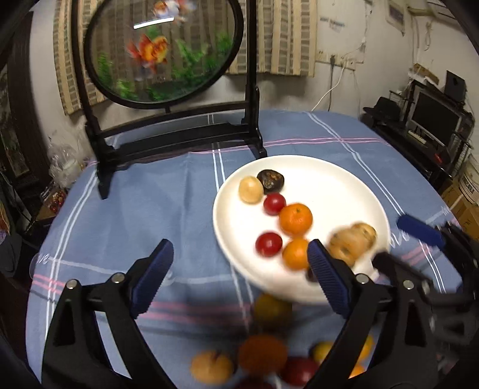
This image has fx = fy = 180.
A tight bounding box around the large tan fruit at pixel 353,239 must grow to also include the small yellow fruit at pixel 250,189. Which side edge has to be pushed outward, the left or right one?
left
The arm nudges the small yellow fruit at pixel 250,189 directly toward the large tan fruit at pixel 353,239. In which image direction does the small yellow fruit at pixel 250,189 move, left or right?
right
If the white plate at pixel 338,191 is the target, which direction of camera turn would correct the aim, left or right?
right
Which side of centre, right or left, is the only one the part of the black stand at pixel 161,54 is present in?
left
